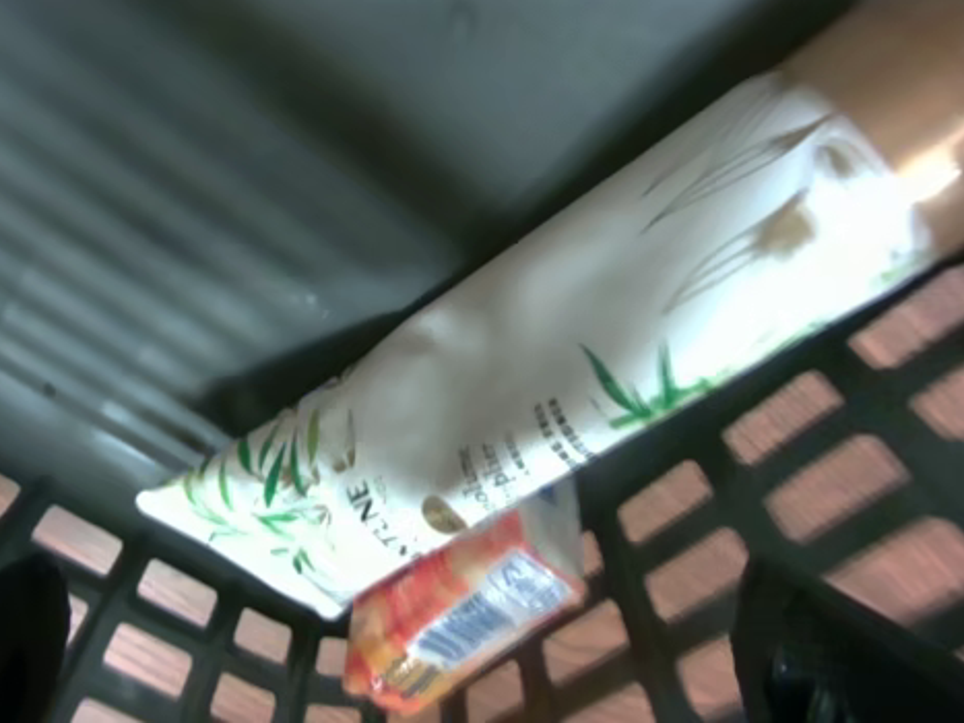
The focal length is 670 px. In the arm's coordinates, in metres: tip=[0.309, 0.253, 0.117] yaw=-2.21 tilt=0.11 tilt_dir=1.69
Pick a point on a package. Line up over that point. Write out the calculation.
Package: pixel (453, 610)
Where the gripper would land: (413, 321)
Gap right in the picture: about 0.013 m
Gap up in the picture: about -0.063 m
Picture right, in the arm's axes = (cos(yaw), sin(yaw)) = (cos(-2.21), sin(-2.21)) = (-0.597, -0.803)
Picture up, in the arm's axes = (-sin(yaw), cos(yaw)) = (0.803, -0.597)
Move = gap right * picture right + gap up * picture up = 0.013 * (-0.597, -0.803) + (-0.063) * (0.803, -0.597) = (-0.058, 0.027) m
Target = tip + move = (0.309, 0.253) + (-0.058, 0.027) = (0.251, 0.280) m
Distance to move = sqrt((-0.058)^2 + 0.027^2) = 0.064 m
Lined up already (within 0.02 m)? 0.064 >= 0.02, so no
